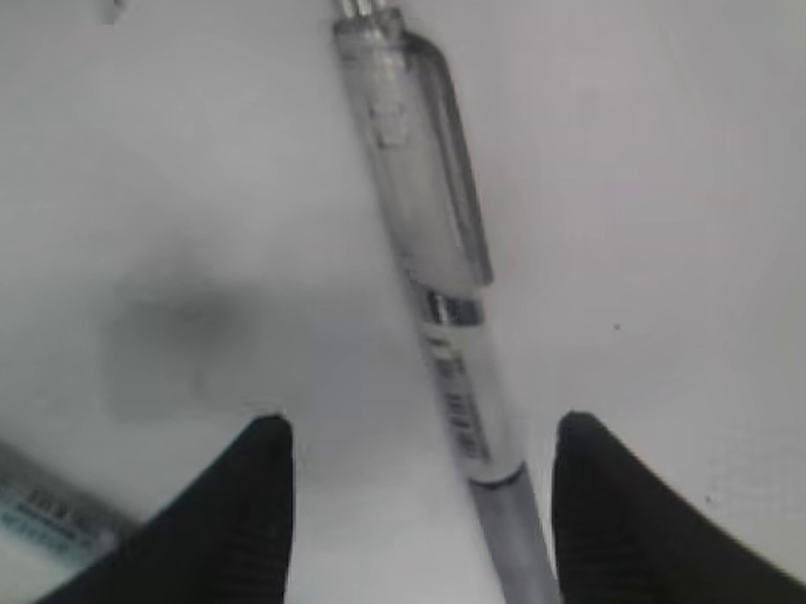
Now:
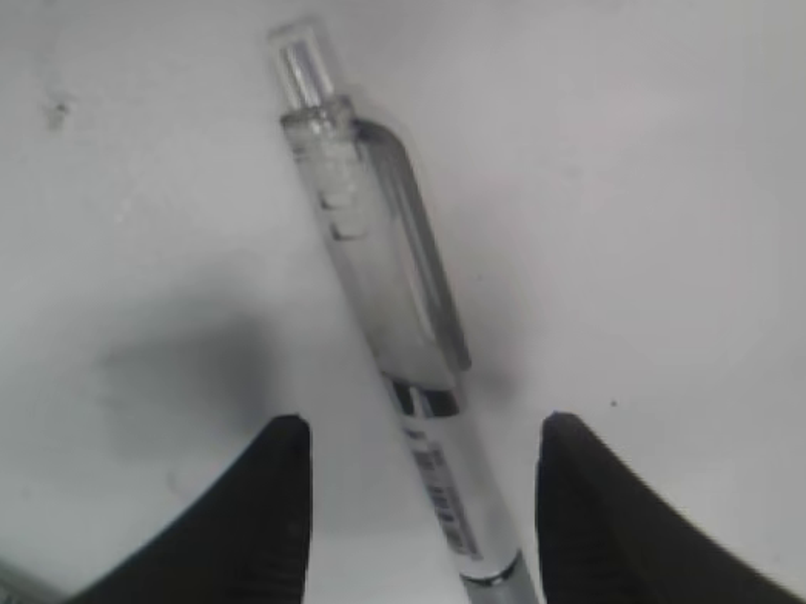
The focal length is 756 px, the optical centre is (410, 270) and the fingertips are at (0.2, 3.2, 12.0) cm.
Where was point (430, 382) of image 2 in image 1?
[456, 293]
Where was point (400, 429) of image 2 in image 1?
[419, 341]
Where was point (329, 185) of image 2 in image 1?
[376, 93]
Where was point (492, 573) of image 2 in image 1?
[497, 478]
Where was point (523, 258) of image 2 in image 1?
[545, 181]
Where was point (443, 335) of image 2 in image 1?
[470, 249]
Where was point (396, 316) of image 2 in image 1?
[429, 226]
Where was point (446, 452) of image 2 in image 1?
[467, 360]
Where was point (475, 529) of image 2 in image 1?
[488, 436]
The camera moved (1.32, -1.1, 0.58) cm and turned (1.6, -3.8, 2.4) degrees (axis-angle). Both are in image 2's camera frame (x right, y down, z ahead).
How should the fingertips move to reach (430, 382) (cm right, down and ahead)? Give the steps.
In image 1: (456, 293)
Lens distortion: small
With the camera's turn undone = (456, 293) rotated by (-1.6, 3.8, -2.4) degrees = (508, 311)
Disparity in x = 508 − 430 = 78 px
Pixels from centre = 508 − 410 = 98 px
Depth = (focal length × move right − pixels from centre × move ahead) ÷ disparity = (756 × 1.32 − 98 × 0.58) ÷ 78 = (997.92 − 56.84) ÷ 78 = 941.08 ÷ 78 = 12.1 cm
Right of the camera = (x − centre x) × depth ÷ focal length = (430 − 410) × 12.1 ÷ 756 = 0.3 cm
Down from the camera = (y − centre y) × depth ÷ focal length = (382 − 270) × 12.1 ÷ 756 = 1.8 cm
From the fingertips = (right, down, depth) − fingertips = (0.3, 1.8, 12.1) − (0.2, 3.2, 12.0) = (0.1, -1.4, 0.1) cm
If I closed now, would that point be between the fingertips? maybe
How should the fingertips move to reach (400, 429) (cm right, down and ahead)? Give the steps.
In image 1: (419, 341)
Lens distortion: small
With the camera's turn undone = (419, 341) rotated by (-1.6, 3.8, -2.4) degrees = (473, 361)
Disparity in x = 473 − 400 = 73 px
Pixels from centre = 473 − 410 = 63 px
Depth = (focal length × move right − pixels from centre × move ahead) ÷ disparity = (756 × 1.32 − 63 × 0.58) ÷ 73 = (997.92 − 36.54) ÷ 73 = 961.38 ÷ 73 = 13.2 cm
Right of the camera = (x − centre x) × depth ÷ focal length = (400 − 410) × 13.2 ÷ 756 = -0.2 cm
Down from the camera = (y − centre y) × depth ÷ focal length = (429 − 270) × 13.2 ÷ 756 = 2.8 cm
From the fingertips = (right, down, depth) − fingertips = (-0.2, 2.8, 13.2) − (0.2, 3.2, 12.0) = (-0.4, -0.4, 1.2) cm
If I closed now, would that point be between the fingertips? maybe
